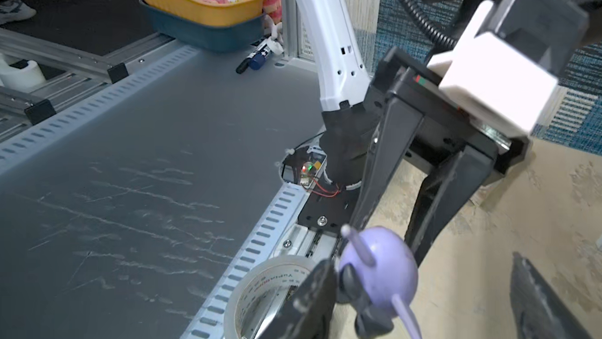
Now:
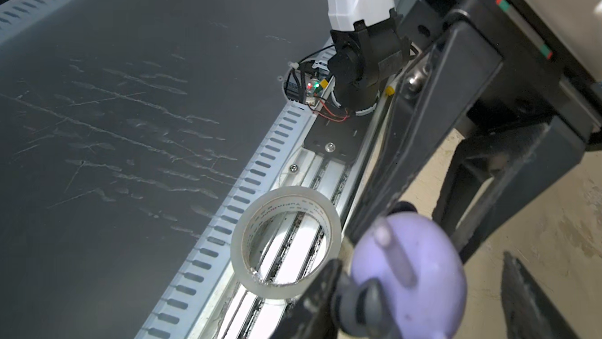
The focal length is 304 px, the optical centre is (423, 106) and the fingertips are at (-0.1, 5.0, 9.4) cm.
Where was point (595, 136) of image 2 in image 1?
[503, 155]
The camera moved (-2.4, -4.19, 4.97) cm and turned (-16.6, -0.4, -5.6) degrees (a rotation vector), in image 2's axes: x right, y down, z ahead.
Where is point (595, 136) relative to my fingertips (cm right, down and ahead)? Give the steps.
Same point in image 1: (503, 155)
Lens distortion: small
Without the rotation = (503, 155) rotated by (16.6, 0.4, 5.6) degrees = (504, 74)
Parallax in x = 504 - 595 = -91 px
Pixels from centre = 504 - 423 = 81 px
Depth = (focal length · move right - pixels from centre · move ahead) / parallax = (304 · (-2.4) - 81 · 4.97) / (-91) = (-729.6 - 402.57) / (-91) = -1132.17 / (-91) = 12.4 cm
Right of the camera = (x - centre x) · depth / focal length = (595 - 423) · 12.4 / 304 = 7.0 cm
Down from the camera = (y - centre y) · depth / focal length = (136 - 106) · 12.4 / 304 = 1.2 cm
From the fingertips = (right, down, depth) - fingertips = (7.0, 1.2, 12.4) - (-0.1, 5.0, 9.4) = (7.1, -3.8, 3.0) cm
Is that point where the fingertips would close? no
